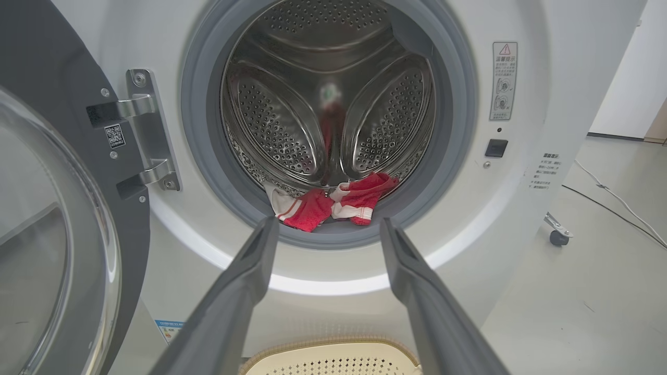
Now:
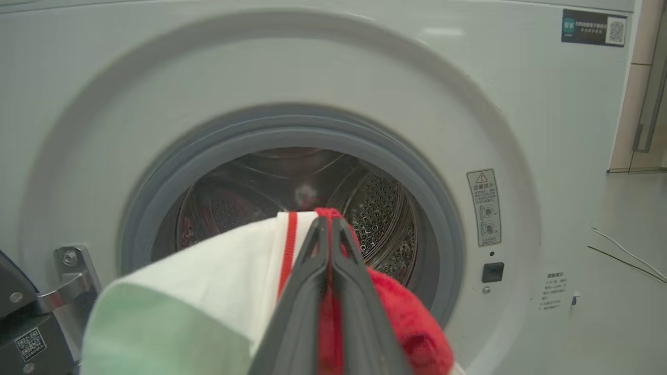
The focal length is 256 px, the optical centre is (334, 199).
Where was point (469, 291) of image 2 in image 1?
[471, 163]
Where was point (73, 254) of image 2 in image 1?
[142, 76]
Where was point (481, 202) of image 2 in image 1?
[500, 75]
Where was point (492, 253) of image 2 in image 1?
[499, 129]
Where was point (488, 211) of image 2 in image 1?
[504, 86]
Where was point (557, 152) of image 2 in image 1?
[579, 28]
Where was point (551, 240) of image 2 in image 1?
[554, 120]
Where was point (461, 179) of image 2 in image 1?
[487, 48]
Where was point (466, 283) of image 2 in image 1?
[470, 155]
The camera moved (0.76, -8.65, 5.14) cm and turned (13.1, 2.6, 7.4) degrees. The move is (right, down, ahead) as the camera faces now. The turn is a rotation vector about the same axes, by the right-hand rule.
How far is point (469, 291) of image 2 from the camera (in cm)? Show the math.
In image 1: (471, 163)
Lens distortion: small
With the camera's turn undone = (471, 163) rotated by (-13.1, -2.6, -7.4) degrees = (453, 206)
Parallax in y = 206 - 291 = -85 px
Pixels from centre = 206 - 199 = 7 px
Depth = (focal length * move down - pixels from centre * move ahead) / parallax = (256 * (-8.65) - 7 * 5.14) / (-85) = (-2214.4 - 35.98) / (-85) = -2250.38 / (-85) = 26.5 cm
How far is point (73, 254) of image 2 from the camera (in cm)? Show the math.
In image 1: (142, 76)
Lens distortion: too large to triangulate
Estimated depth ≈ 20.7 cm
